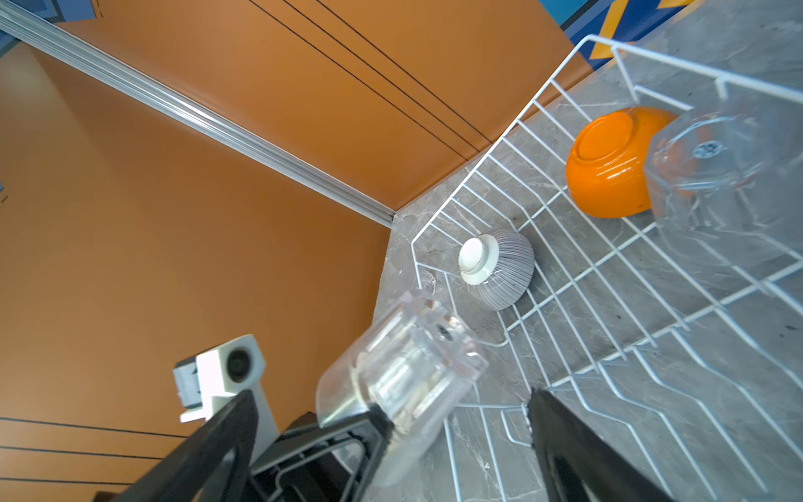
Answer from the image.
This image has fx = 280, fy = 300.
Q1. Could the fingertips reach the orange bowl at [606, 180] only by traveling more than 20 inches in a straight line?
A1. no

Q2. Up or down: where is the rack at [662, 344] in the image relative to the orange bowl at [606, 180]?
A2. down

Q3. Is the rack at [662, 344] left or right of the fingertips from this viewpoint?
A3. right

